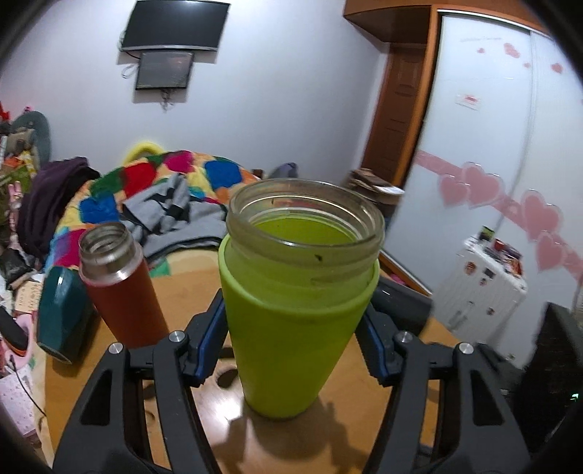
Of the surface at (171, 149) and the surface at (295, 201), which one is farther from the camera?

The surface at (171, 149).

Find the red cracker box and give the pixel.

I don't see any red cracker box in this image.

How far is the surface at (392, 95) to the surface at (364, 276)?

256.0 centimetres.

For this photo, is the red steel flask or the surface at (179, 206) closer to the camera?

The red steel flask.

